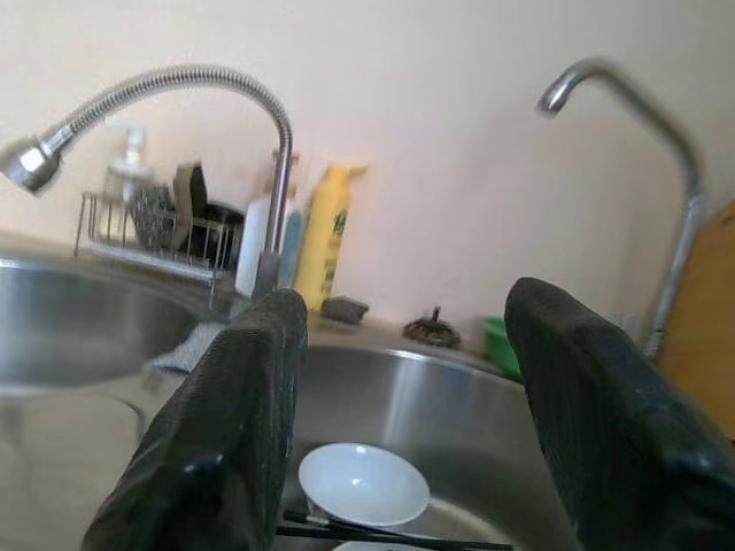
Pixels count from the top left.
**Pixel [360, 444] is it farther from camera than pixel [518, 316]?
(1) Yes (2) No**
1

**Pixel [356, 487] is it farther from camera than pixel [462, 208]?
(1) No (2) Yes**
1

**Pixel [134, 246] is it farther from camera than the small white bowl at [364, 483]?
(1) No (2) Yes**
2

**Pixel [121, 140] is it farther from camera than pixel [593, 355]?
(1) No (2) Yes**
2

**How far is pixel [593, 355] to the small white bowl at [364, 483]?
(1) 24.0 cm (2) 47.0 cm (3) 91.8 cm (4) 12.3 cm**
2

**Could you tell me how far apart pixel [518, 316] and pixel [356, 487] really are?
(1) 44.1 cm (2) 91.9 cm**
1

